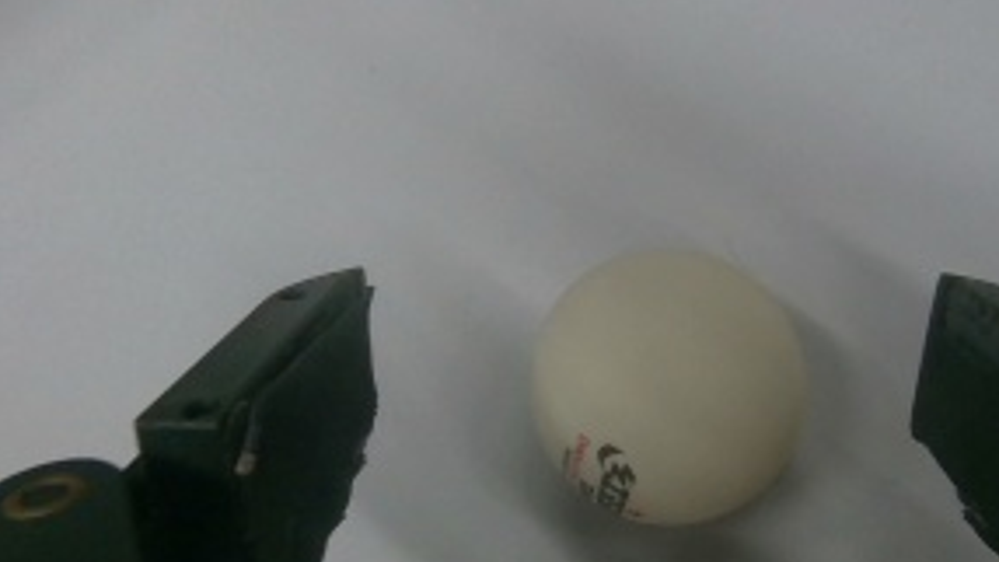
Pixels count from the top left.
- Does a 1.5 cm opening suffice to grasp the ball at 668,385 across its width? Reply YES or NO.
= NO
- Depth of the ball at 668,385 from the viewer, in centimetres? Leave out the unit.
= 9.7
